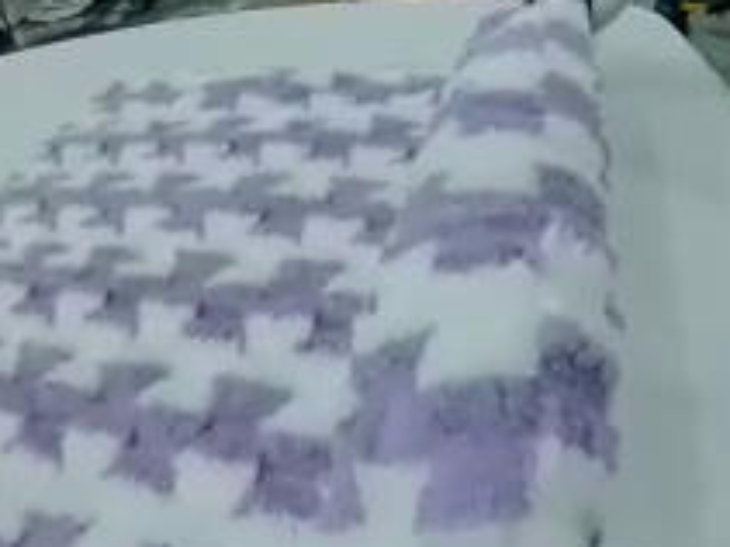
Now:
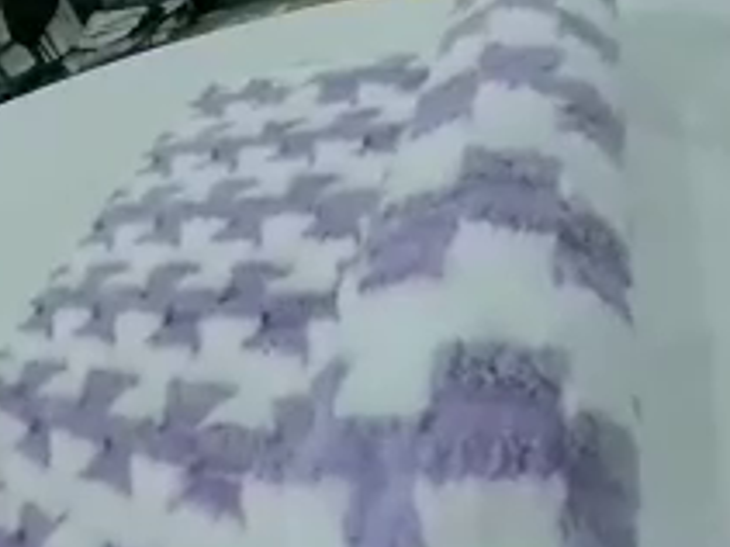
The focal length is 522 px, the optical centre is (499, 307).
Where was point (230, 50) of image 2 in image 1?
[164, 45]
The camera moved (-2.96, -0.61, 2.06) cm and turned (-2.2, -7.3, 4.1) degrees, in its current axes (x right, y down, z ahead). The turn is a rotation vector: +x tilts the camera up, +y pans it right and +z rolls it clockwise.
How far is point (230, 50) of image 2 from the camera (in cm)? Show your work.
In image 1: (164, 45)
Lens distortion: too large to triangulate
Estimated depth ~ 39.7 cm
